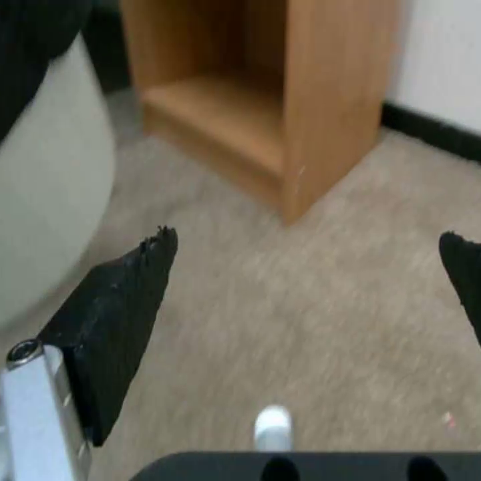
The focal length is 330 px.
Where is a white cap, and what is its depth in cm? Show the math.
Pixel: (272, 424)
Endpoints: (254, 428), (292, 428)
Apparent size = 292 - 254 = 38 px
Physical size: about 3.4 cm
Distance = focal length * physical size / apparent size = 330 * 3.4 / 38 = 29.5 cm
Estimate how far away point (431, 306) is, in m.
0.405
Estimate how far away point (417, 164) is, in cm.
63.3
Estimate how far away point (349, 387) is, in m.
0.330
